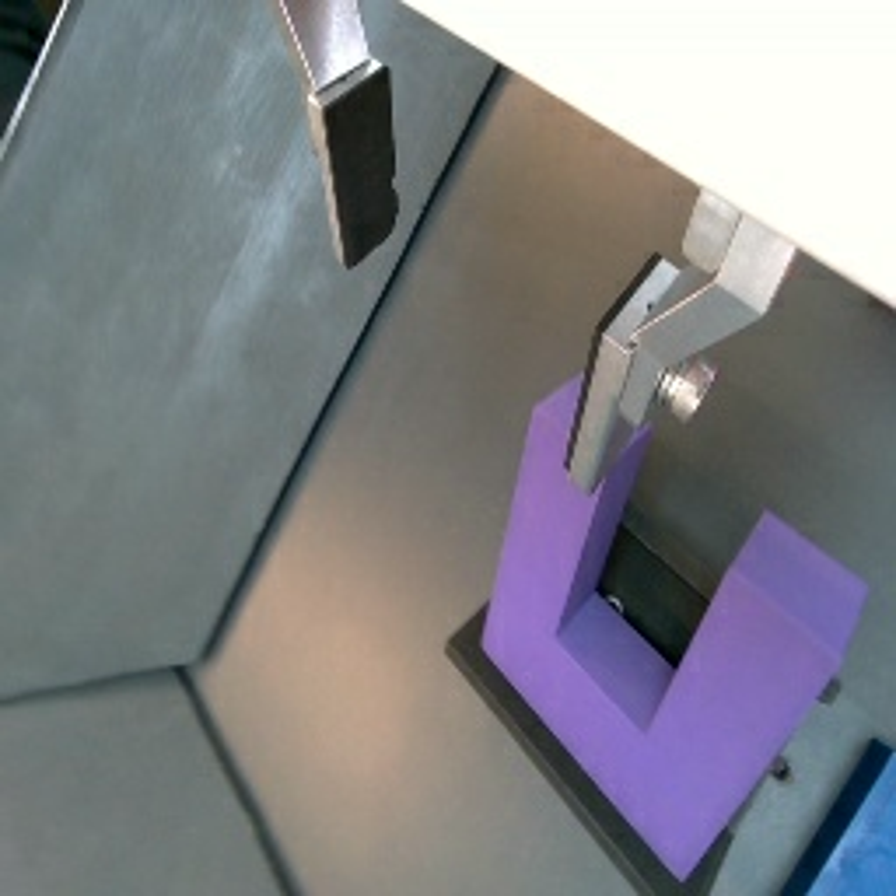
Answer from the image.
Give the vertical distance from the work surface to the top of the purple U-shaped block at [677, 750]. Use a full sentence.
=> The top of the purple U-shaped block at [677, 750] is 9.3 centimetres above the work surface.
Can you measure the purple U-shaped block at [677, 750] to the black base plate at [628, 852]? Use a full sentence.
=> Taking depth into account, the purple U-shaped block at [677, 750] and the black base plate at [628, 852] are 4.2 centimetres apart.
